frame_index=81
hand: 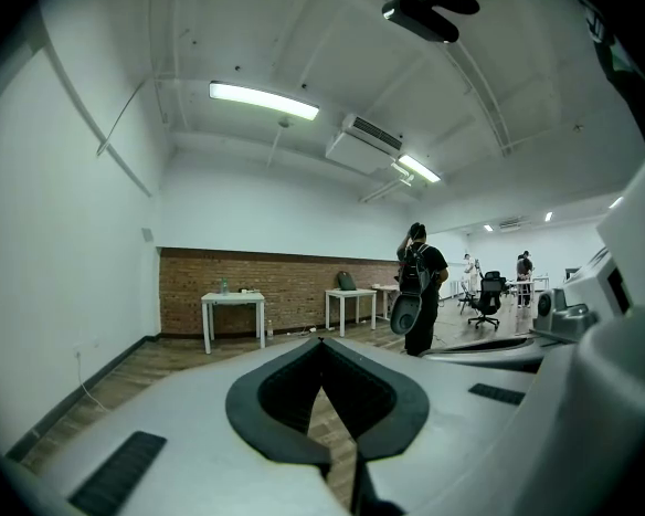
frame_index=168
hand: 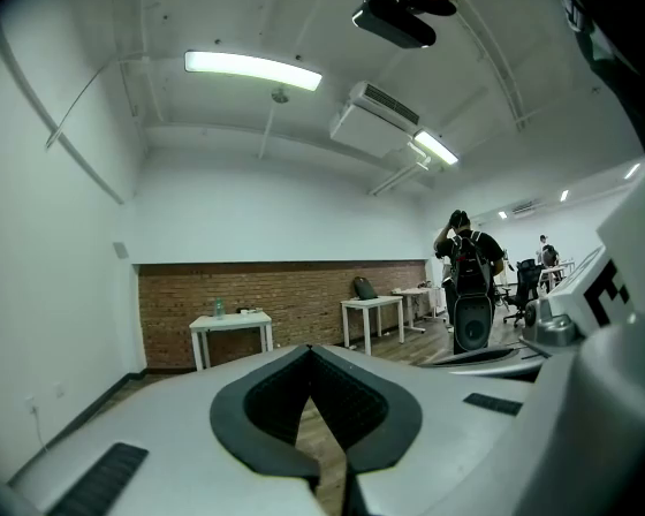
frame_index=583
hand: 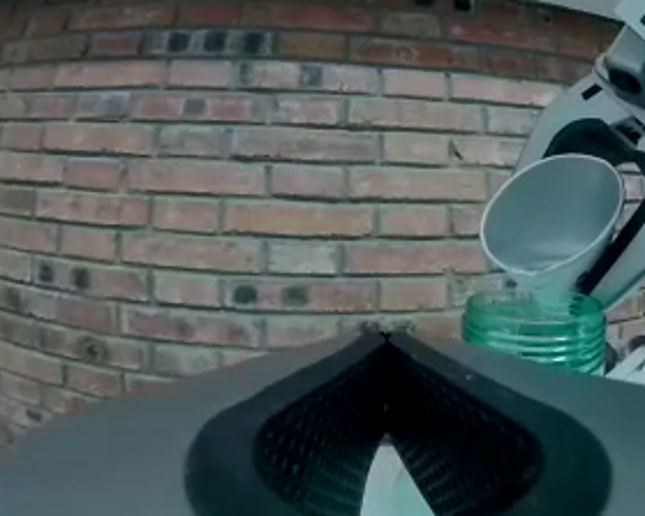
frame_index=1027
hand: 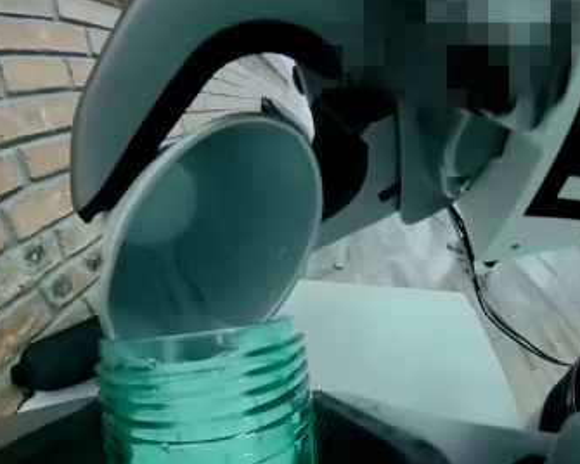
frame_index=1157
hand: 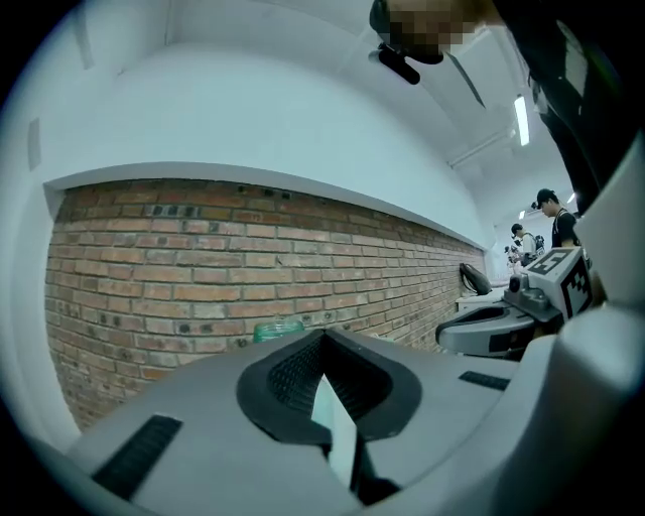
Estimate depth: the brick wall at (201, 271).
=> approximately 0.44 meters
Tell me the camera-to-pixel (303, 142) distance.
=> approximately 0.55 meters
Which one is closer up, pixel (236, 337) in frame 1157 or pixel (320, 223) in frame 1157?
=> pixel (236, 337) in frame 1157
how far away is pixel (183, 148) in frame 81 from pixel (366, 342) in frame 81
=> approximately 4.41 meters
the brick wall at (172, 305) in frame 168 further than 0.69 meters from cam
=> yes
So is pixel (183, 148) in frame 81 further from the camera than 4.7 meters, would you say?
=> no
